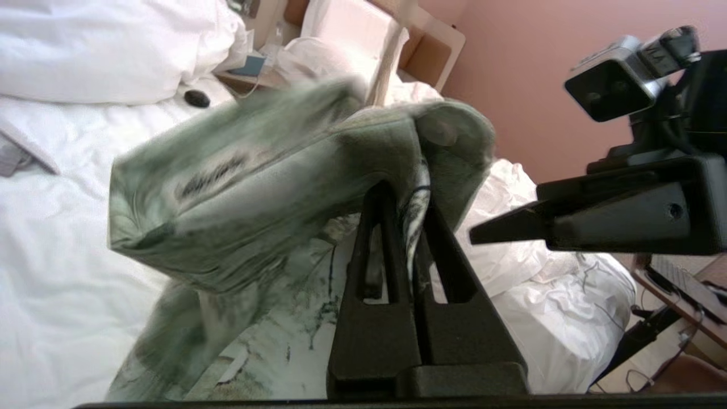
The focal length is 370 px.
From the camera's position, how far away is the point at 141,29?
0.77 m

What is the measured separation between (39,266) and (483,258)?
3.192 feet

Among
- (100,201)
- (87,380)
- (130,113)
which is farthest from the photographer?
(130,113)

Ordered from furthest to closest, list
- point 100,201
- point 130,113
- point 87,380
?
1. point 130,113
2. point 100,201
3. point 87,380

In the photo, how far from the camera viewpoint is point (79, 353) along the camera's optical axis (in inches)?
15.75

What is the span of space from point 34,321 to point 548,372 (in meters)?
1.15

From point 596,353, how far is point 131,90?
4.442 feet

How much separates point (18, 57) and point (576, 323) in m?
1.43

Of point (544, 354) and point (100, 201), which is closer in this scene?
point (100, 201)

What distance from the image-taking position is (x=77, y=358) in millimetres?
395

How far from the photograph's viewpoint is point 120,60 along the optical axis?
74.7 cm

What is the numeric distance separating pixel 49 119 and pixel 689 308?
164.0 centimetres

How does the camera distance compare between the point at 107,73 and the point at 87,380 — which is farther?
the point at 107,73

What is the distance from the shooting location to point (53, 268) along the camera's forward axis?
46.2 cm

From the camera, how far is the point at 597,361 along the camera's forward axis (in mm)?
1047

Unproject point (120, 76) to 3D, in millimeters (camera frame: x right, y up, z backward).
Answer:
(-503, 275, -752)

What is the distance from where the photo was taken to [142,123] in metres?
0.78

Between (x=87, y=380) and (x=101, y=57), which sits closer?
(x=87, y=380)

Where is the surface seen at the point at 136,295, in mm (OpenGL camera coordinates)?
(-306, -114, -491)

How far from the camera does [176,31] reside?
33.03 inches

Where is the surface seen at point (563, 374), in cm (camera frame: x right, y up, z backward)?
(55.7, -45.8, -102.0)

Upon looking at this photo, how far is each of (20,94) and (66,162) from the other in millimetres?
151

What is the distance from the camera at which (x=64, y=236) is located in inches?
19.92
